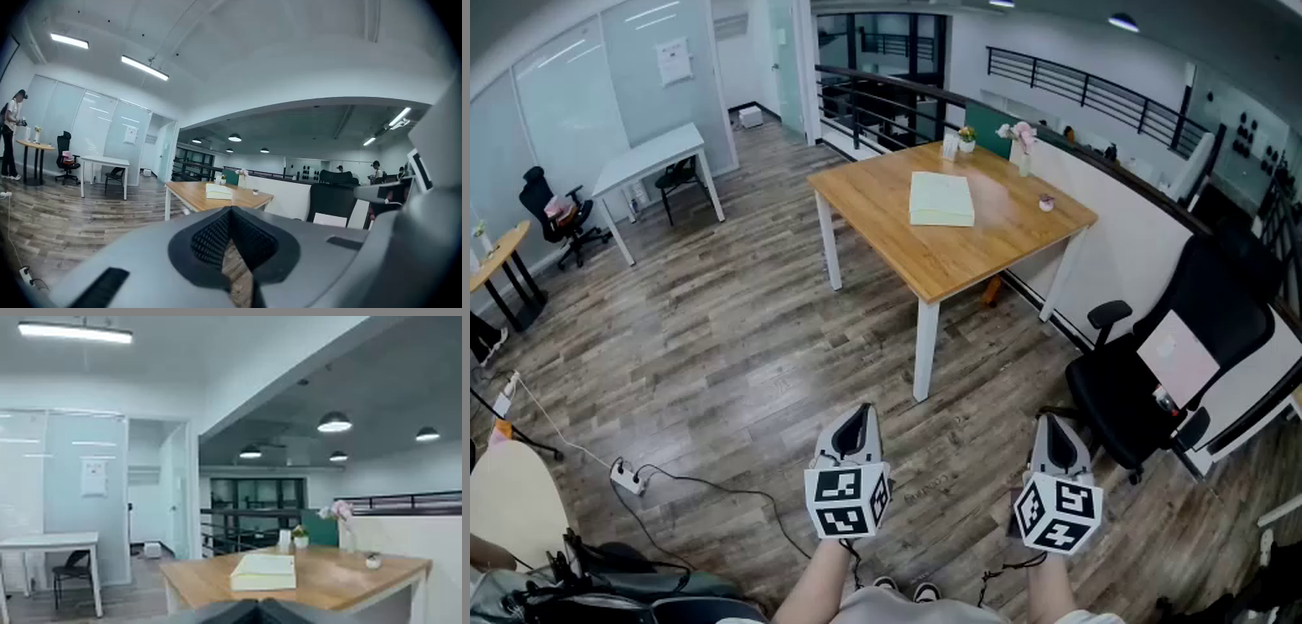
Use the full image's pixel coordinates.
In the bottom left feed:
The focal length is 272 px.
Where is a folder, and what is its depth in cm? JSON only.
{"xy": [267, 572], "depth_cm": 96.9}
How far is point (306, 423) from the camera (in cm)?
584.8
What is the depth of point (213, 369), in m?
3.759
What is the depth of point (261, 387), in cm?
260.1
